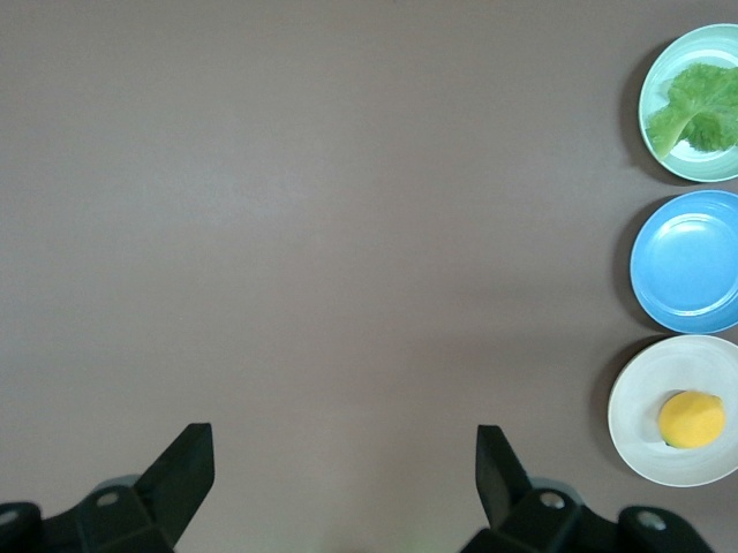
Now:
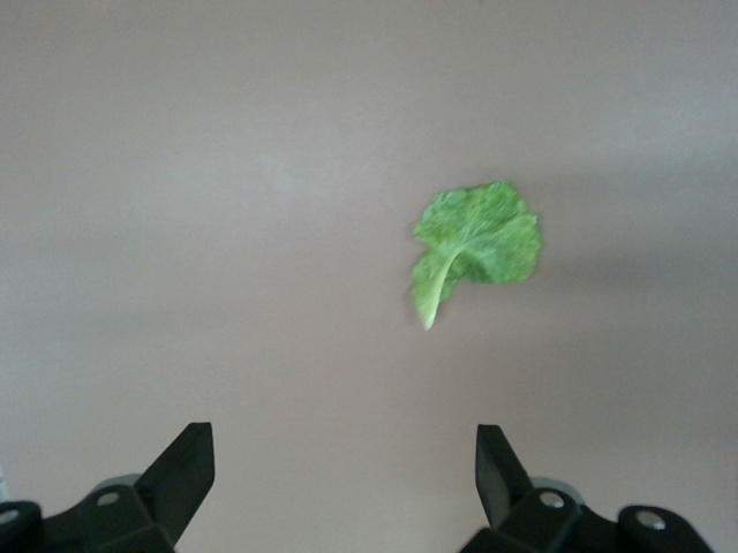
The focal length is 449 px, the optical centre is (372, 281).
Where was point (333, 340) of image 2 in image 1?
[264, 263]
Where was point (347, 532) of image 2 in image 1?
[265, 445]
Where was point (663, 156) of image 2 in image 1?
[522, 127]
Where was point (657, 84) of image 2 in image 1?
[517, 76]
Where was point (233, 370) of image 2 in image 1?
[173, 288]
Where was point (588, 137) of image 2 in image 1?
[470, 109]
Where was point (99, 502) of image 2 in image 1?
on the gripper
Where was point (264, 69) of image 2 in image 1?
[224, 35]
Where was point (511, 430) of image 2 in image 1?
[409, 345]
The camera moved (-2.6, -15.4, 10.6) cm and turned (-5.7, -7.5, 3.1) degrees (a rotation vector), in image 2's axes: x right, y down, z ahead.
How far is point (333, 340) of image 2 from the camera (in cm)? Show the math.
In image 1: (264, 263)
Lens distortion: small
With the camera's turn undone = (264, 263) rotated by (5.7, 7.5, -3.1) degrees = (322, 223)
Shift in y = 223 - 340 = -117 px
Pixels from centre = 223 - 281 = -58 px
Depth = (focal length * move down - pixels from centre * move ahead) / shift = (449 * (-15.4) - (-58) * 10.6) / (-117) = (-6914.6 - (-614.8)) / (-117) = -6299.8 / (-117) = 53.8 cm
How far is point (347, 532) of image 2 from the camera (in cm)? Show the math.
In image 1: (265, 445)
Lens distortion: small
With the camera's turn undone = (265, 445) rotated by (5.7, 7.5, -3.1) degrees = (335, 397)
Shift in y = 397 - 532 = -135 px
Pixels from centre = 397 - 281 = 116 px
Depth = (focal length * move down - pixels from centre * move ahead) / shift = (449 * (-15.4) - 116 * 10.6) / (-135) = (-6914.6 - 1229.6) / (-135) = -8144.2 / (-135) = 60.3 cm
